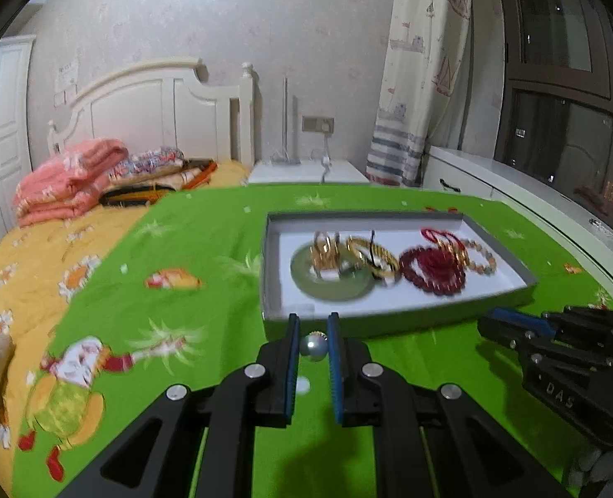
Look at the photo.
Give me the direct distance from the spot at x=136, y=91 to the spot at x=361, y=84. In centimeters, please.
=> 127.3 centimetres
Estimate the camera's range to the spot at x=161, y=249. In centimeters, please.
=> 28.9 centimetres
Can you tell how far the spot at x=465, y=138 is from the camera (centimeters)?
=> 89.1 centimetres
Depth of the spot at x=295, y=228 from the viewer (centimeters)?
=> 31.3 centimetres
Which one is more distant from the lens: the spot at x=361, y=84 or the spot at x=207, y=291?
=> The spot at x=361, y=84
